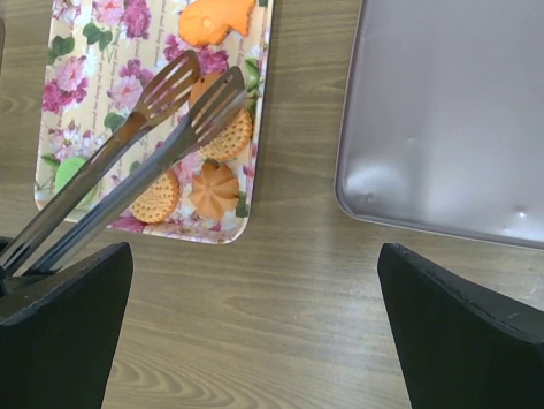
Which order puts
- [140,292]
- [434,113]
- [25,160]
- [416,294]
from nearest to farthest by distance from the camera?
[416,294]
[434,113]
[140,292]
[25,160]

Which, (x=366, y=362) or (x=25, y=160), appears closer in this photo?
(x=366, y=362)

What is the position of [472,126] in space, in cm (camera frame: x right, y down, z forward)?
(12.7, -5.0, 28.9)

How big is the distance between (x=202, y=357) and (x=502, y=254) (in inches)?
9.07

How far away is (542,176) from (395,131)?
0.09 m

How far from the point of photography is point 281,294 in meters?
0.34

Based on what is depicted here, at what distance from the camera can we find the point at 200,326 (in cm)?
35.7

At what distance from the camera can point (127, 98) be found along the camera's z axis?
376 millimetres

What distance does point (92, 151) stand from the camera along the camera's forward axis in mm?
390

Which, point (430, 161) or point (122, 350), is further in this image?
point (122, 350)

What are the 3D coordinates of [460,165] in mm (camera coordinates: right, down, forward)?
(120, -25, 291)

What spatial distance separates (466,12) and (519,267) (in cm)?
16.5

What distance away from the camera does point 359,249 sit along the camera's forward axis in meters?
0.32

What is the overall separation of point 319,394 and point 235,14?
0.937 feet

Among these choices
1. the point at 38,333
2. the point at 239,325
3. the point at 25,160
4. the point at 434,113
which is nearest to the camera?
the point at 38,333

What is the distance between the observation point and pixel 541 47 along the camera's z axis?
0.909 feet

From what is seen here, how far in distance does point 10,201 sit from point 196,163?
21.2 cm

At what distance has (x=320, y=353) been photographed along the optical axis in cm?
32.4

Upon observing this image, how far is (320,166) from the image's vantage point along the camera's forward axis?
1.064 feet

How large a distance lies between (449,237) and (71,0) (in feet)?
1.23

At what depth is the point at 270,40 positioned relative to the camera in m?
0.34

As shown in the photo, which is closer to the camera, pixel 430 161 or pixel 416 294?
pixel 416 294

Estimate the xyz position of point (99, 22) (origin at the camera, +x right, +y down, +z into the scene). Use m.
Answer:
(-0.152, -0.160, 0.388)
